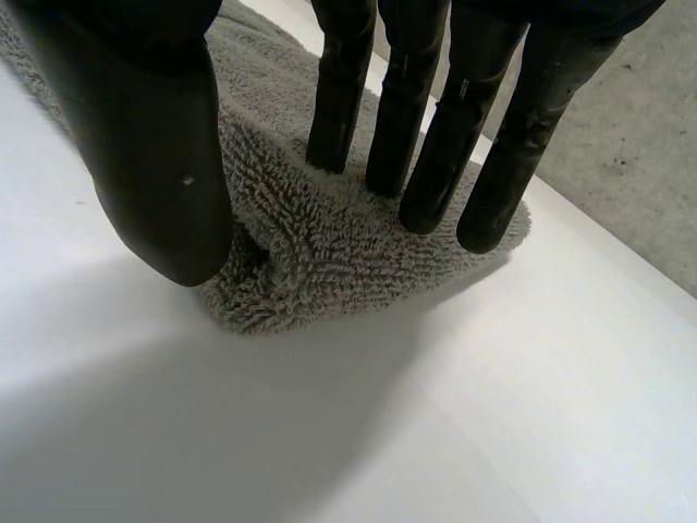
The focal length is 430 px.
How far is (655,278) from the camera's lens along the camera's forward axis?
1.683 ft

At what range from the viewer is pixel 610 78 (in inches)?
21.55

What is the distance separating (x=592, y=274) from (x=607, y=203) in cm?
19.7

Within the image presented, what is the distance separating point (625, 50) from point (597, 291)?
339 millimetres

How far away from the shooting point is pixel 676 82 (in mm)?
509

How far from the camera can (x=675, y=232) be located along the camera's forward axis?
536 millimetres

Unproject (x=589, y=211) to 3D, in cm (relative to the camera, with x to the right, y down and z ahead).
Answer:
(33.8, -6.3, 58.9)

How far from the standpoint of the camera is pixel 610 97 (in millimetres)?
551

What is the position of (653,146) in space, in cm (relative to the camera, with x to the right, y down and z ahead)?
(38.8, -14.0, 53.3)

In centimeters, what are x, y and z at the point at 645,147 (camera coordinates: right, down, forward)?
(38.1, -14.0, 53.8)

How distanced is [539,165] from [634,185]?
0.399 ft

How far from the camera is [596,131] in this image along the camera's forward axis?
1.862ft

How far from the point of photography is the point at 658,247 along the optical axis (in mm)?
549

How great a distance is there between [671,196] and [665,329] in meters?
0.22

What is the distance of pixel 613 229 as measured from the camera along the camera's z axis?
1.885 ft

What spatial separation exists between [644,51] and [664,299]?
0.995ft

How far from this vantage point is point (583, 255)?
0.46m

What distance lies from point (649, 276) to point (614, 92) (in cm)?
23.9
